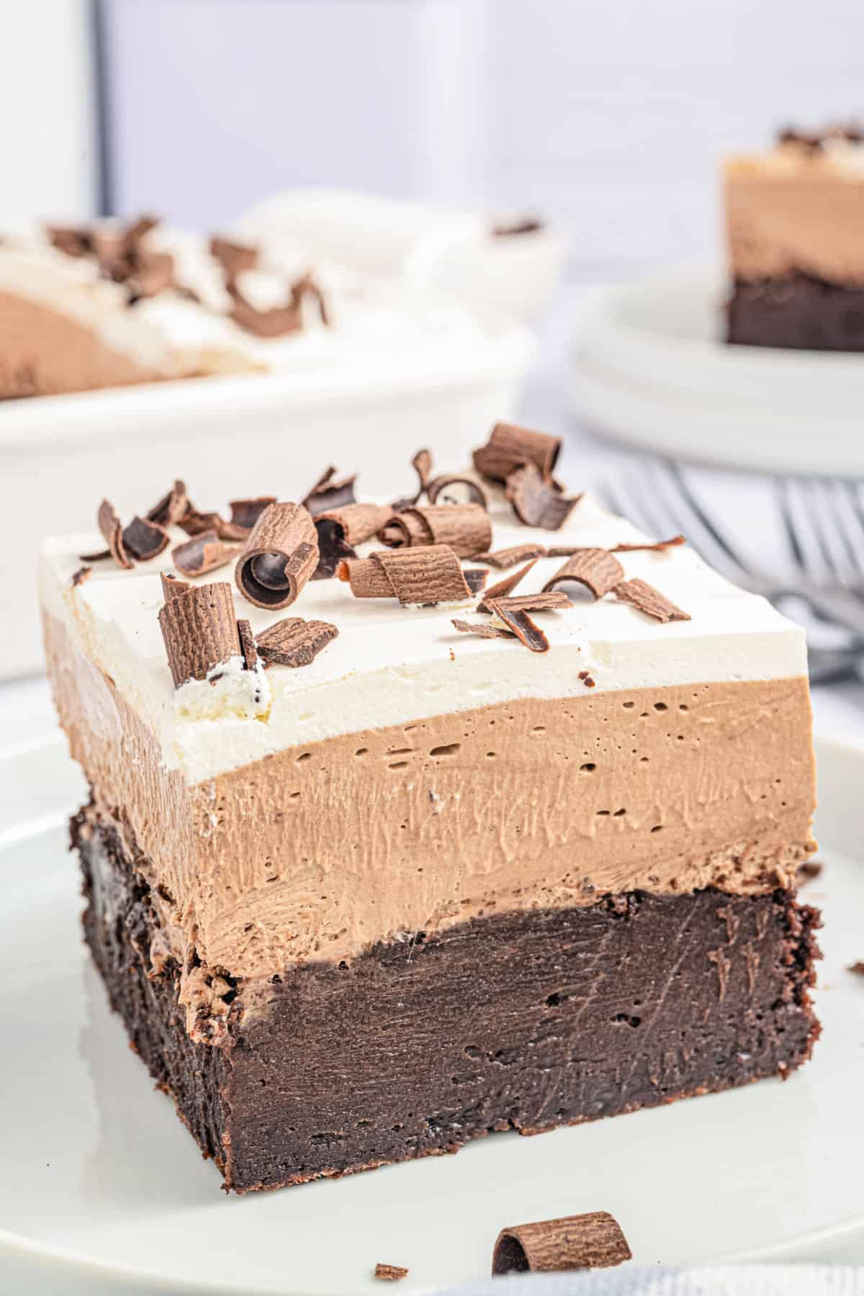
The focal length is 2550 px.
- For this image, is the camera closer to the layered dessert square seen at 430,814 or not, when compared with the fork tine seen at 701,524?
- Yes
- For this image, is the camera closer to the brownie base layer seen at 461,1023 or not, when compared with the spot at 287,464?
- Yes
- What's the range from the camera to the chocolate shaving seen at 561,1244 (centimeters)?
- About 25.2 centimeters from the camera.
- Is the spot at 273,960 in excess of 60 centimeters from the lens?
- No
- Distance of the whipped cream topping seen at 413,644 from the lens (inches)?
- Depth: 10.4 inches.
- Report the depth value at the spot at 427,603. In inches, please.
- 10.8 inches.
